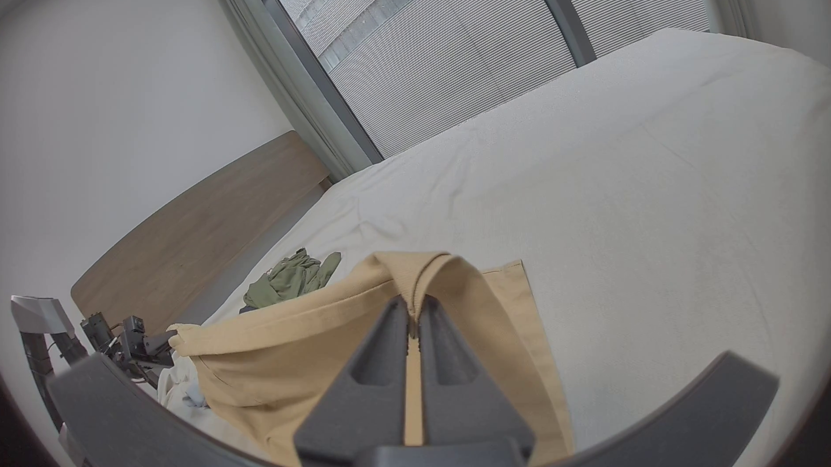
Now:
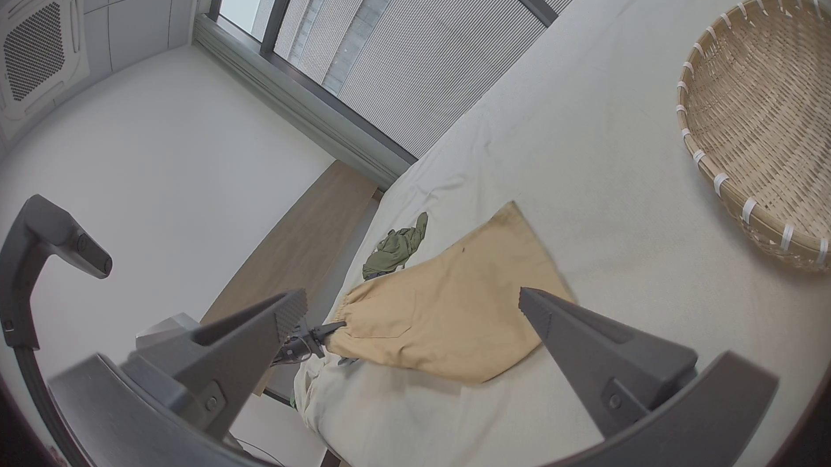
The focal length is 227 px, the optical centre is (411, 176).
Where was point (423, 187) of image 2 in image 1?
[361, 206]
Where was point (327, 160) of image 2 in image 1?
[283, 126]
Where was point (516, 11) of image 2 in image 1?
[552, 39]
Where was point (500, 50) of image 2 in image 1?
[517, 75]
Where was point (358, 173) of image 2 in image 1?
[312, 154]
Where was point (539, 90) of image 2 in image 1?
[560, 144]
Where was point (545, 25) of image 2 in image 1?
[576, 64]
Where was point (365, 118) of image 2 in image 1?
[343, 96]
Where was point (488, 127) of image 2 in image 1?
[467, 166]
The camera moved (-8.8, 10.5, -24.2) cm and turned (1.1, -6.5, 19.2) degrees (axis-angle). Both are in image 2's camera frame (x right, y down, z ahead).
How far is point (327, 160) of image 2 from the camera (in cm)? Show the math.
Same point in image 1: (283, 126)
Lens distortion: too large to triangulate
Depth by eye ~ 173.3 cm
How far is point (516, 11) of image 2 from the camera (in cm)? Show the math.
Same point in image 1: (552, 39)
Lens distortion: too large to triangulate
Depth by eye ~ 112.9 cm
